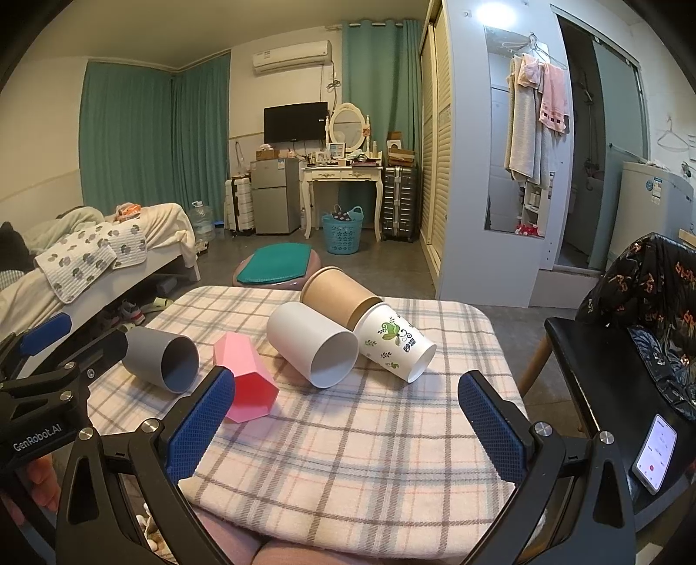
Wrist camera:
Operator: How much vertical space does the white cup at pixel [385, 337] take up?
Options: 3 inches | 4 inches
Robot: 3 inches
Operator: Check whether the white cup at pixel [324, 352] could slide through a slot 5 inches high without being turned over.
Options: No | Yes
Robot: Yes
